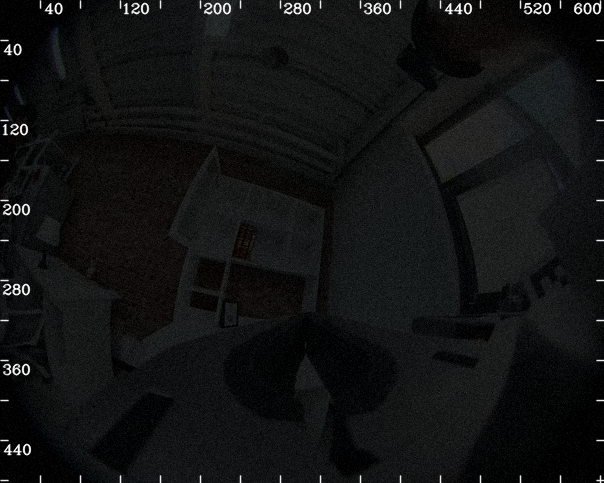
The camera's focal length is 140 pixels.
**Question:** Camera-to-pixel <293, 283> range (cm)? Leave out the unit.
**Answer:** 135.9

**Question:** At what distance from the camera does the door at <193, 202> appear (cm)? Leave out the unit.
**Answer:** 72.6

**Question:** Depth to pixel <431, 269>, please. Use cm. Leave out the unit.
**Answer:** 63.5

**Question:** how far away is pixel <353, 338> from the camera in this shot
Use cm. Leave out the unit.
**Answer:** 6.7

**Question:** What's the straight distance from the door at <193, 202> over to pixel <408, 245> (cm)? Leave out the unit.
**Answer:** 137.9

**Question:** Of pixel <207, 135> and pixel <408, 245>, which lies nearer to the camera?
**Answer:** pixel <408, 245>

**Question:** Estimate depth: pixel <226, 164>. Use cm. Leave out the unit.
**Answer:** 140.2

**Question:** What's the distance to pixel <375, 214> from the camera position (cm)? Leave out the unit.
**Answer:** 115.4

